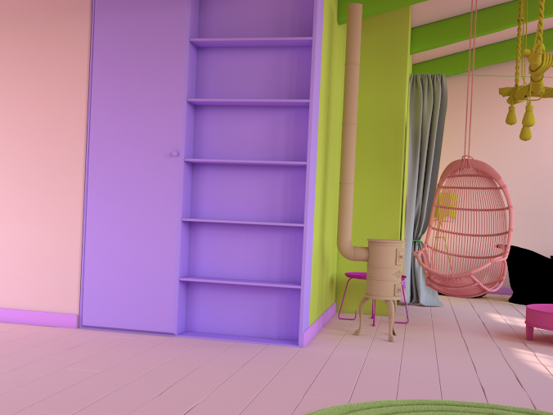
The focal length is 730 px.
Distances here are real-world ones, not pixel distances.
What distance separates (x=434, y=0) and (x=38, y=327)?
5119 mm

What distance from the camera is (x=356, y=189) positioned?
762 cm

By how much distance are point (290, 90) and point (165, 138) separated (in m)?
1.06

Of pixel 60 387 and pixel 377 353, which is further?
pixel 377 353

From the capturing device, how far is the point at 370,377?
4580mm

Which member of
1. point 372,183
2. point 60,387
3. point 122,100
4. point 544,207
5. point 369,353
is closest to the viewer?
point 60,387

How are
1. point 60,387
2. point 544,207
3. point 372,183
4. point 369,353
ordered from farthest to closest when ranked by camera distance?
point 544,207 > point 372,183 > point 369,353 > point 60,387

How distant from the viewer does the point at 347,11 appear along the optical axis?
6.70m

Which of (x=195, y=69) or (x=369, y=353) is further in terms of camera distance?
(x=195, y=69)

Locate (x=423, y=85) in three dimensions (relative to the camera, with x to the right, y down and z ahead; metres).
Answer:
(1.77, -1.47, 8.89)

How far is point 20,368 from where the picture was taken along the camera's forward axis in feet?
14.2

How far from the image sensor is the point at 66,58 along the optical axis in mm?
5894

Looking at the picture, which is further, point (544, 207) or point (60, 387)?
point (544, 207)

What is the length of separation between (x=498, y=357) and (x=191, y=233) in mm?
2574

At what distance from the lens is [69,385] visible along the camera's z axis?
3.97 metres

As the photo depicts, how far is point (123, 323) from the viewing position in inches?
226

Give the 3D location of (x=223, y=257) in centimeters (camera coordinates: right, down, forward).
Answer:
(-43, 40, 585)

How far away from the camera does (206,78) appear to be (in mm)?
5908

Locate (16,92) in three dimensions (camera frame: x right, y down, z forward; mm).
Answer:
(-2162, -960, 5979)

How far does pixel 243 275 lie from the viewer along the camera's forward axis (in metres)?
5.82

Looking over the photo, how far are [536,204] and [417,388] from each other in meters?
6.74

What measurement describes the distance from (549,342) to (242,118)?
328 cm

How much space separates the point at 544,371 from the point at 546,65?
7.53ft
